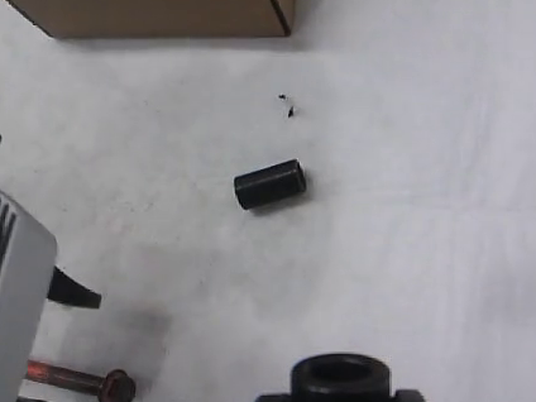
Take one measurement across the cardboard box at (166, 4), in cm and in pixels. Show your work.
Physical span: about 15.4 cm
Edge pixels: (12, 4), (295, 4)
Apparent span = 295 - 12 = 283 px
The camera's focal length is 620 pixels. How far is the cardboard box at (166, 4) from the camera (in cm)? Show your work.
Depth = focal length * physical span / apparent span = 620 * 15.4 / 283 = 33.7 cm
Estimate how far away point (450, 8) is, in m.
0.33
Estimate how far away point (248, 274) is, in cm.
31.9
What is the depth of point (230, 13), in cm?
32.7
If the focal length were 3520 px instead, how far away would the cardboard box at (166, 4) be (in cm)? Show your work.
Depth = focal length * physical span / apparent span = 3520 * 15.4 / 283 = 191.5 cm
